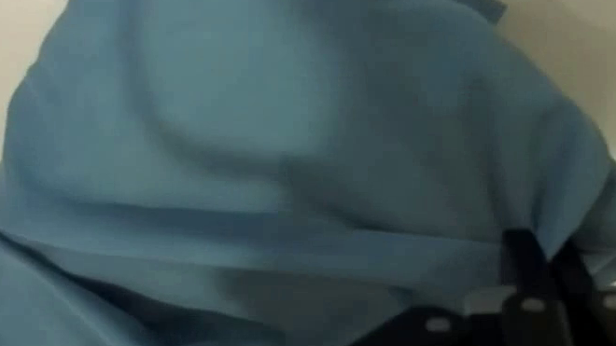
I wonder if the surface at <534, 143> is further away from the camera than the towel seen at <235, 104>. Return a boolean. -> False
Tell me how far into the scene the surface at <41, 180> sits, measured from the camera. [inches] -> 9.6 inches
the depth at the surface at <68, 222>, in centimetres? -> 23.5 centimetres
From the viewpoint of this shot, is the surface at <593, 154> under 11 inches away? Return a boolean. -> True
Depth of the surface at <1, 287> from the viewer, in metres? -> 0.257 metres
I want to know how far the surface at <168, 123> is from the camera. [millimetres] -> 222 millimetres
